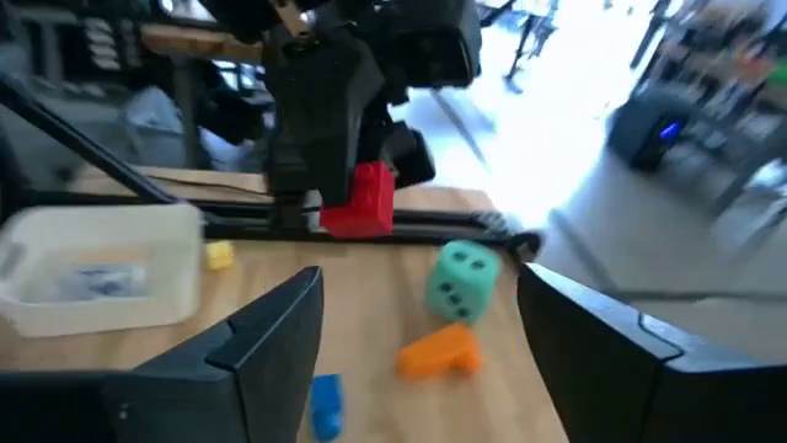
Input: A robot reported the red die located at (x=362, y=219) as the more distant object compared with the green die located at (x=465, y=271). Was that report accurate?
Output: No
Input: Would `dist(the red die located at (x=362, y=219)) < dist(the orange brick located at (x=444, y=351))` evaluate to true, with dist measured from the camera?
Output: Yes
